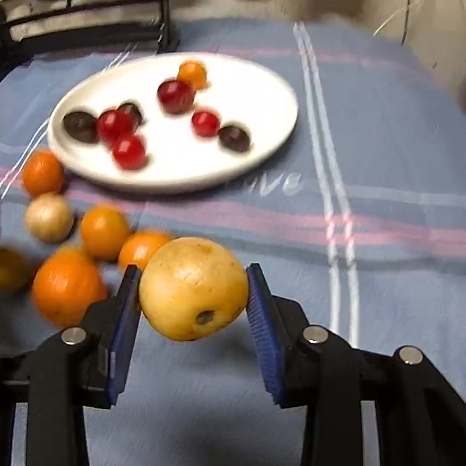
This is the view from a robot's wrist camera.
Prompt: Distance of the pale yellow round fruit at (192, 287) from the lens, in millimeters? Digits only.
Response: 100

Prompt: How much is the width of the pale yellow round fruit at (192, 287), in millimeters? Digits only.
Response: 37

